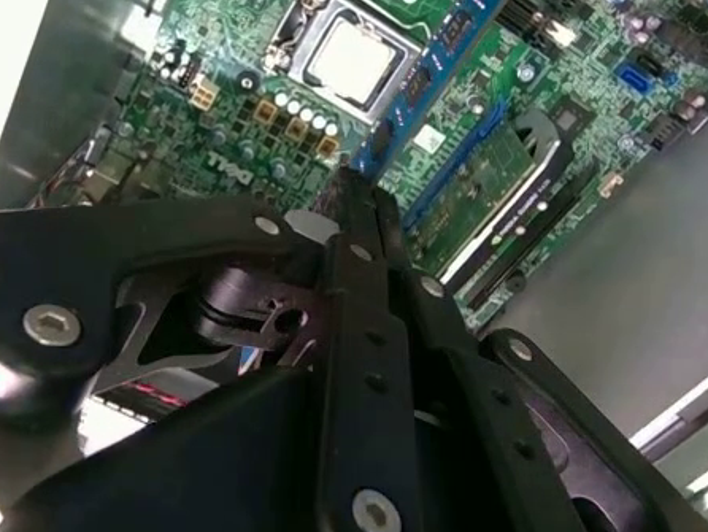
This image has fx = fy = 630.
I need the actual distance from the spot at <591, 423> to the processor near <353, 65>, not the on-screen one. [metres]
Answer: 0.229 metres
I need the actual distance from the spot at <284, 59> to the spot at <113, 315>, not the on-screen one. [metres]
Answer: 0.248 metres
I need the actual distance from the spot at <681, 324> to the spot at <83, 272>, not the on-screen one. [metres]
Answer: 0.242 metres
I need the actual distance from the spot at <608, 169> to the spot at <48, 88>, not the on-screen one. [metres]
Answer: 0.272 metres
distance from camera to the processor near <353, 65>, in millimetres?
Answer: 302 millimetres
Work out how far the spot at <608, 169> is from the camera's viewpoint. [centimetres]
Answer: 33.8 centimetres
